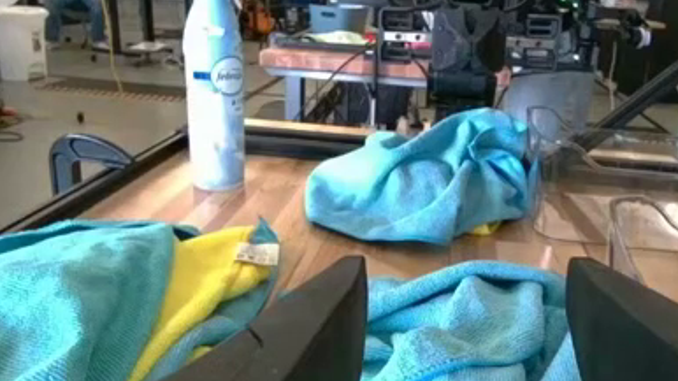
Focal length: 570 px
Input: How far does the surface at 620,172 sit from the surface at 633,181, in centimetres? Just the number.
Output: 2.0
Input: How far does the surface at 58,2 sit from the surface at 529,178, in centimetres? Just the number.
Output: 509.6
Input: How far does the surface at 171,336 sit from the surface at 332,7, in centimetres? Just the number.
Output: 191.1
